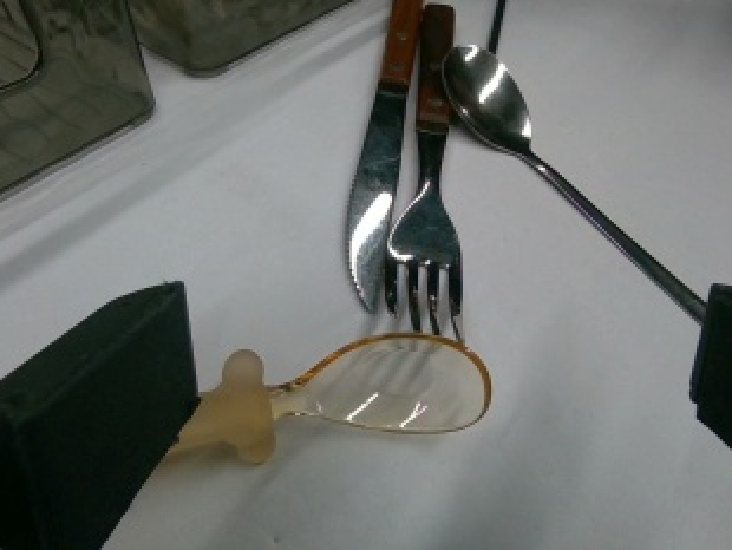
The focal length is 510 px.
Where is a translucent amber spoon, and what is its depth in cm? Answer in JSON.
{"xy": [402, 381], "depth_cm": 13.1}
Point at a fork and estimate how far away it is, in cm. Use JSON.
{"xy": [423, 246], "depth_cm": 16.4}
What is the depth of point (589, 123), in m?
0.23
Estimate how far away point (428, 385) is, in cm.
13.3
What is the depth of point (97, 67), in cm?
16.6
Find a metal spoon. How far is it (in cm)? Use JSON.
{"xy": [485, 95], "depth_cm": 20.5}
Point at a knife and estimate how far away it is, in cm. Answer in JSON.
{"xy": [376, 173], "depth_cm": 18.2}
